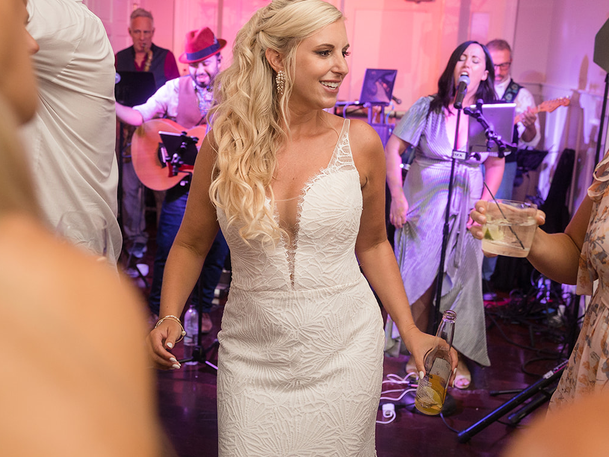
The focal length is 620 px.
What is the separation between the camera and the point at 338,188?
1.98 metres

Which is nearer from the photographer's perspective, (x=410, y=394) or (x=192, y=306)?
(x=410, y=394)

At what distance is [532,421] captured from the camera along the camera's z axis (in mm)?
3408

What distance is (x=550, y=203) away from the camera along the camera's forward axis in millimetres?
5208

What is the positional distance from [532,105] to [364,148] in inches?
165

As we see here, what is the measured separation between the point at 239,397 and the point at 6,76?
4.86ft

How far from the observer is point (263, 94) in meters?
2.14

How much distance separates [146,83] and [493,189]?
2.98 meters

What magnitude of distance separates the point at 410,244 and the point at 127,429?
3683mm

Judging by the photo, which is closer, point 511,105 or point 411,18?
point 511,105

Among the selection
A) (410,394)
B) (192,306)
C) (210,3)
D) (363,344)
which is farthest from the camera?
(210,3)

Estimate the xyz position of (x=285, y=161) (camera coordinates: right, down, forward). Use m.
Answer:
(-0.06, -0.23, 2.06)

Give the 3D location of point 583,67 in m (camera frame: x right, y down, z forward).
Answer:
(2.51, -1.45, 5.42)

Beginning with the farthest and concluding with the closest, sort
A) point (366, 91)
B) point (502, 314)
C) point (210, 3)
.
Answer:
point (210, 3) → point (366, 91) → point (502, 314)

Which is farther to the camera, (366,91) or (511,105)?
(366,91)

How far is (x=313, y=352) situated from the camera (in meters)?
1.89

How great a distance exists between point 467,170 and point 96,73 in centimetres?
249

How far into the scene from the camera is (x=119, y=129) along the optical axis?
6.80 m

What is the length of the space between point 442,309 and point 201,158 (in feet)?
8.35

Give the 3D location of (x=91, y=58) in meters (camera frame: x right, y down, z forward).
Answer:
(-0.77, -0.62, 2.25)

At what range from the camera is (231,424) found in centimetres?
183

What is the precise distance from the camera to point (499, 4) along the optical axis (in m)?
7.78

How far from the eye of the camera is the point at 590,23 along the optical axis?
5317mm
